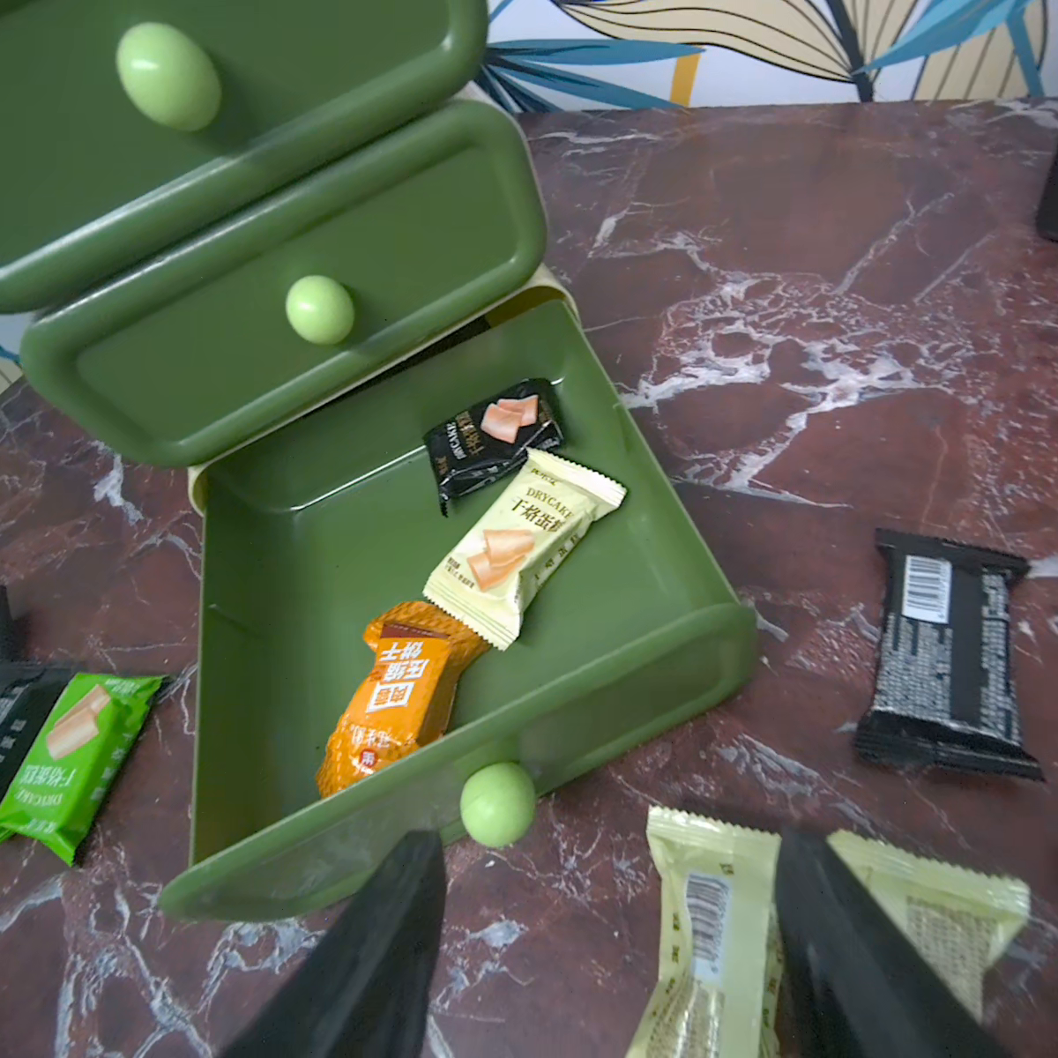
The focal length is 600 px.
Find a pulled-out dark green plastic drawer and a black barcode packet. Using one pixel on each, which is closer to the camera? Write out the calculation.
Pulled-out dark green plastic drawer: pixel (287, 566), depth ~ 30.8 cm
Black barcode packet: pixel (949, 659), depth ~ 20.8 cm
Depths: 20.8 < 30.8
Answer: black barcode packet
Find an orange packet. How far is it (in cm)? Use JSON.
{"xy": [393, 703], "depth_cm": 23.1}
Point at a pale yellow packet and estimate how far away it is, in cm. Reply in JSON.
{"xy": [521, 548], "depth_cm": 26.5}
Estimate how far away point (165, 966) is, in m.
0.226
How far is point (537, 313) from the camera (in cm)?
29.8
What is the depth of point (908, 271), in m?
0.336
